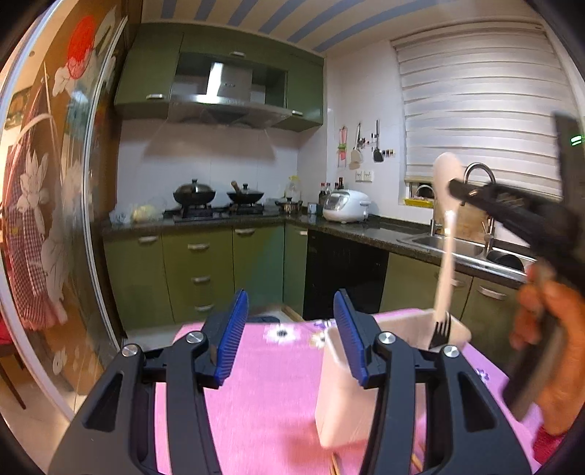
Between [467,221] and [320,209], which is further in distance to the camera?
[320,209]

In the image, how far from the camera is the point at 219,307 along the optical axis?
153.1 cm

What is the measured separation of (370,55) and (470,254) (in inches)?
71.04

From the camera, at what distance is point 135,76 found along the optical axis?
97.2cm

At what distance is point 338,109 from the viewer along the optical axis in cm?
180.5

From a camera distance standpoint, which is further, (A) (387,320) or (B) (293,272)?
(B) (293,272)

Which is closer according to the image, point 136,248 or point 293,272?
point 136,248

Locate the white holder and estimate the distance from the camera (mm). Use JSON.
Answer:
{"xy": [347, 402], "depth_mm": 147}

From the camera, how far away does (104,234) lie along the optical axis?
100.3cm

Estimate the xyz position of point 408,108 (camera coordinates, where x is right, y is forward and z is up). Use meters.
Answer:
(0.887, 1.304, 0.985)

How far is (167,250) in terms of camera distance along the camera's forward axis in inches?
49.27

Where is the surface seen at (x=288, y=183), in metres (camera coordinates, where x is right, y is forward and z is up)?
(-0.019, 2.254, 0.581)

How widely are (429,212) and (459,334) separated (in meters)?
1.342

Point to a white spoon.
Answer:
(447, 234)

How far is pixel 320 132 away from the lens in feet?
6.355

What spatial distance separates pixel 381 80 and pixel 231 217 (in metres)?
1.620

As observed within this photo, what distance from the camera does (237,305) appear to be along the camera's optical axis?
0.352 feet

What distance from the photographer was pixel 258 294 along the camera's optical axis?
5.563 feet

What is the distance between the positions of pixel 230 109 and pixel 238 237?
0.957m
